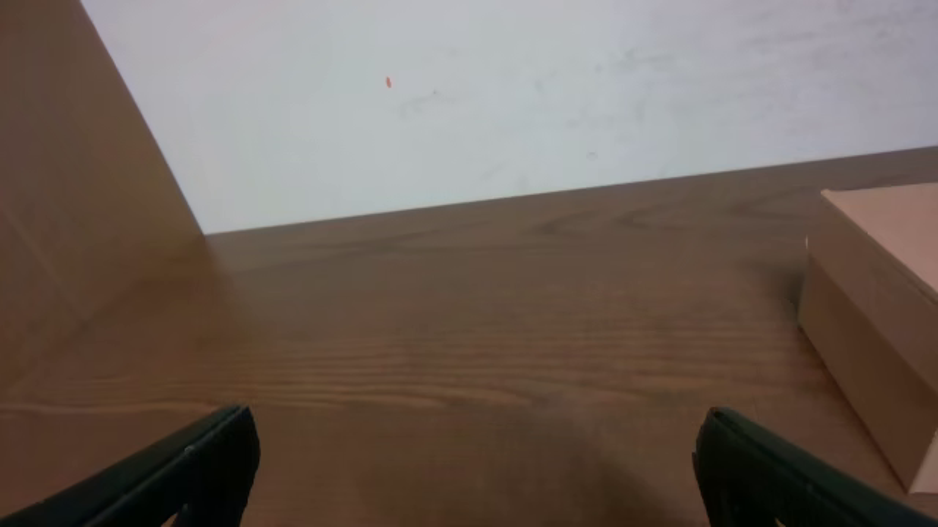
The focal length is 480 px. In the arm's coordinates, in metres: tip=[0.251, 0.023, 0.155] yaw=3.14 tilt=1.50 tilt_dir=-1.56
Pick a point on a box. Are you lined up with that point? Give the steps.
Box: at (868, 312)
Spot straight below the gripper: below the picture
Error right in the picture ≈ 0.189 m
Error up in the picture ≈ 0.132 m
Picture right, in the arm's axes = (cos(yaw), sin(yaw)) = (cos(3.14), sin(3.14)) = (-1.000, 0.002)
Picture up, in the arm's axes = (-sin(yaw), cos(yaw)) = (-0.002, -1.000)
Move = error right × picture right + error up × picture up = 0.189 × (-1.000, 0.002) + 0.132 × (-0.002, -1.000) = (-0.189, -0.132) m
Target = tip + move = (0.251, 0.023) + (-0.189, -0.132) = (0.062, -0.109) m
Length of the move = √((-0.189)² + (-0.132)²) = 0.231 m
Lined up (within 0.02 m)? 0.231 ≥ 0.02, so no
